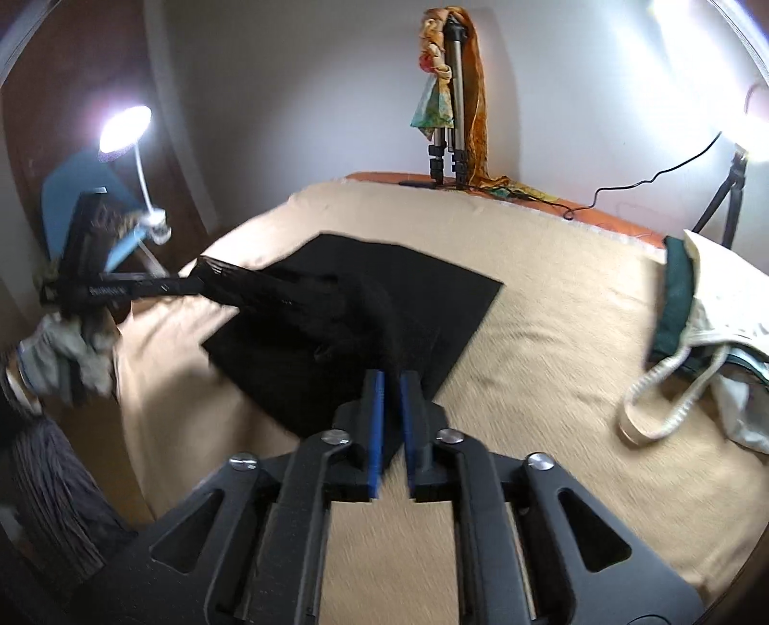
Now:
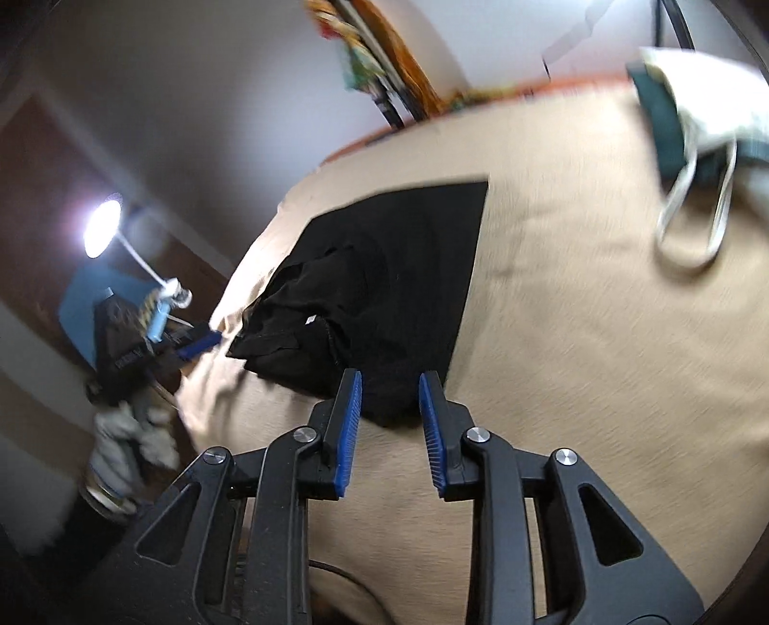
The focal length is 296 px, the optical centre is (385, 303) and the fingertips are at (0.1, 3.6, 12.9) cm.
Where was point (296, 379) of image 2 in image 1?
[252, 387]
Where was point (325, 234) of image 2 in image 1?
[330, 256]
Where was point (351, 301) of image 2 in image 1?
[338, 338]
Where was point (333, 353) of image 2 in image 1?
[304, 379]
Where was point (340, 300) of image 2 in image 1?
[328, 332]
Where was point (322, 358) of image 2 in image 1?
[290, 379]
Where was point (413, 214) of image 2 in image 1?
[423, 283]
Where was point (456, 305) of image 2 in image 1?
[430, 388]
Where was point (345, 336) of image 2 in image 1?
[322, 370]
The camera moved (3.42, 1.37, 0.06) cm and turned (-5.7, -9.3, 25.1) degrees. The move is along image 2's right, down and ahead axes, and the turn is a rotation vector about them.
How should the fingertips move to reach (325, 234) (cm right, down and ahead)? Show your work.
Match in image 1: (330, 256)
Lens distortion: small
Corrected for the turn = (330, 256) rotated by (5.7, 9.3, -25.1) degrees = (356, 245)
Shift in x = 356 - 325 = 31 px
Pixels from centre = 356 - 385 = -29 px
Depth = (focal length * move right - pixels from centre * move ahead) / shift = (296 * 3.42 - (-29) * 0.06) / 31 = (1012.32 - (-1.74)) / 31 = 1014.06 / 31 = 32.7 cm
Right of the camera: about -6.8 cm
Down from the camera: about -7.9 cm
From the fingertips = (right, down, depth) - fingertips = (-6.8, -7.9, 32.7) - (0.1, 3.6, 12.9) = (-6.9, -11.5, 19.8) cm
If I closed now, would that point be between the fingertips? no
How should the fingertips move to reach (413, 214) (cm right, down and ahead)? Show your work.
Match in image 1: (423, 283)
Lens distortion: small
Corrected for the turn = (423, 283) rotated by (5.7, 9.3, -25.1) degrees = (453, 227)
Shift in x = 453 - 413 = 40 px
Pixels from centre = 453 - 385 = 68 px
Depth = (focal length * move right - pixels from centre * move ahead) / shift = (296 * 3.42 - 68 * 0.06) / 40 = (1012.32 - 4.08) / 40 = 1008.24 / 40 = 25.2 cm
Right of the camera: about 2.5 cm
Down from the camera: about -7.9 cm
From the fingertips = (right, down, depth) - fingertips = (2.5, -7.9, 25.2) - (0.1, 3.6, 12.9) = (2.4, -11.5, 12.3) cm
If I closed now, would that point be between the fingertips? no
